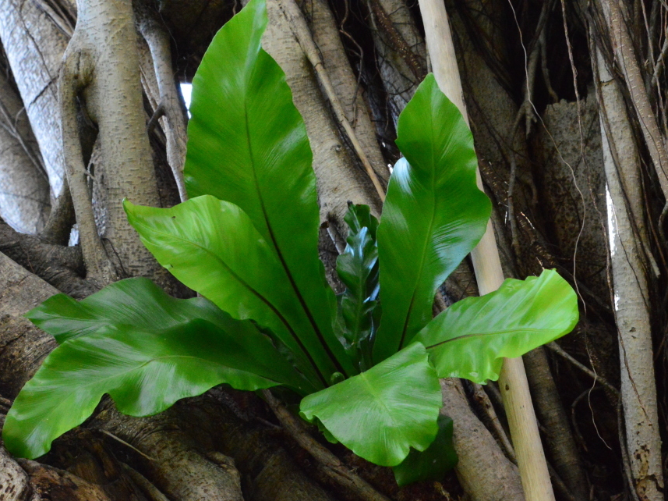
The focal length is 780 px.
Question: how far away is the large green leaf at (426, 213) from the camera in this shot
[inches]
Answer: 44.5 in

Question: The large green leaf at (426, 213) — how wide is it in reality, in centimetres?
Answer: 14.9 cm

